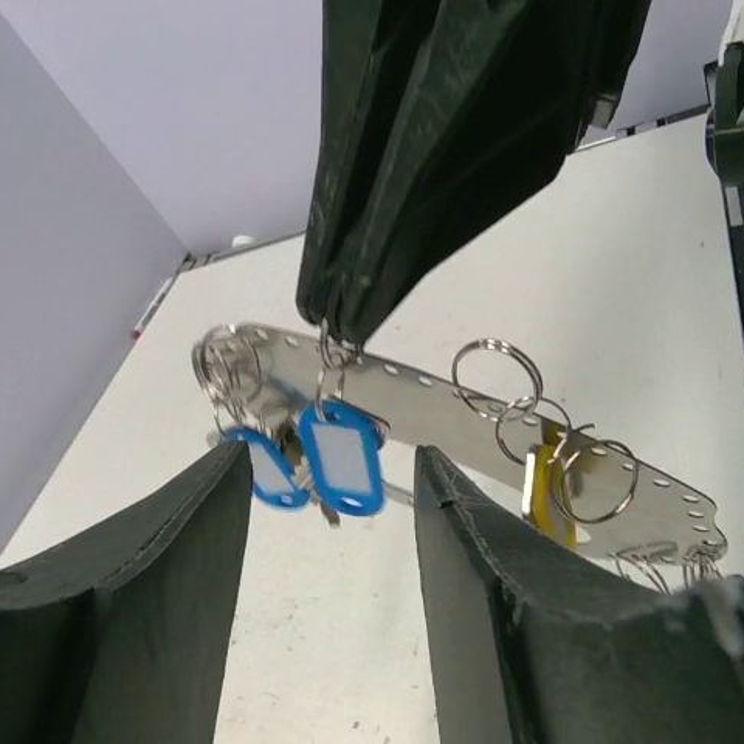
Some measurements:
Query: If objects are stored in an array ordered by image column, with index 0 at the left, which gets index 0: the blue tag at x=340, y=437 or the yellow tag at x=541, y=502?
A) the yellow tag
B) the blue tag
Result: B
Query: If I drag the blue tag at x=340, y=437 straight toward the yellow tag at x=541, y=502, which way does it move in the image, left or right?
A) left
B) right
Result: B
